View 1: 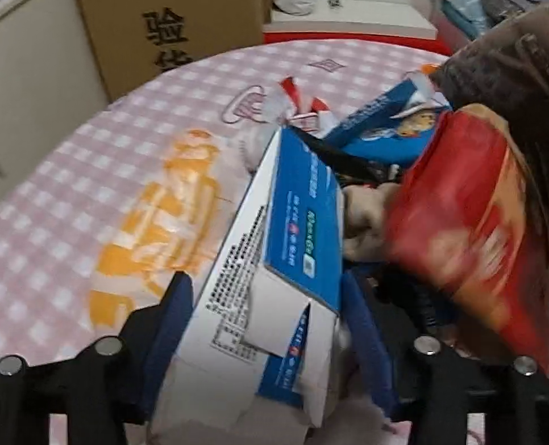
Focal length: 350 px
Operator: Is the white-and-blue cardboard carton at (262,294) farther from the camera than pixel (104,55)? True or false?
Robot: false
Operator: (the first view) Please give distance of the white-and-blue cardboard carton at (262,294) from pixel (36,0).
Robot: about 82.1 cm
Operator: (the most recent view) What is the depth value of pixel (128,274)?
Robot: about 13.7 cm
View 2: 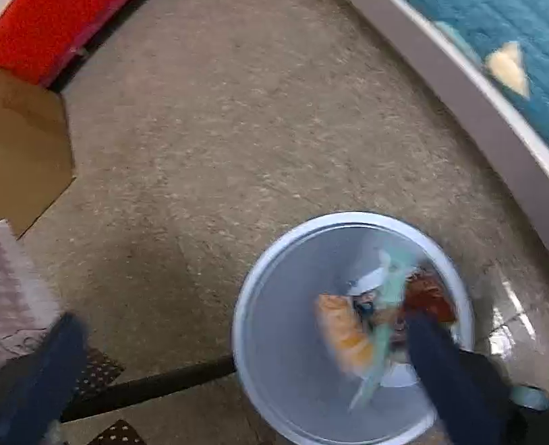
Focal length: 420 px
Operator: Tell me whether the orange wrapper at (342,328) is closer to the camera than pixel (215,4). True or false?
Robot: true
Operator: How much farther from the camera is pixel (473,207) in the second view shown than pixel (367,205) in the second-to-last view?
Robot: 45.7 cm
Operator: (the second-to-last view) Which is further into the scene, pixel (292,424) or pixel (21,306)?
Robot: pixel (21,306)
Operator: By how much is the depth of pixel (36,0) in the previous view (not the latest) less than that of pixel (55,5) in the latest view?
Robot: 43.0 cm
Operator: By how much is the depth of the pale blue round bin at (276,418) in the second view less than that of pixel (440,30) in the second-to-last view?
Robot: 84.1 cm
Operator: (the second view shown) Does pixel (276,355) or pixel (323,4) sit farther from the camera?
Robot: pixel (323,4)
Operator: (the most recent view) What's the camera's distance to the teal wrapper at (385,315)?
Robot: about 56.1 cm
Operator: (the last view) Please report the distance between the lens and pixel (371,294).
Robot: about 59.7 cm
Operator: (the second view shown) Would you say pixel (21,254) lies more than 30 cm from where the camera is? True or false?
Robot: true
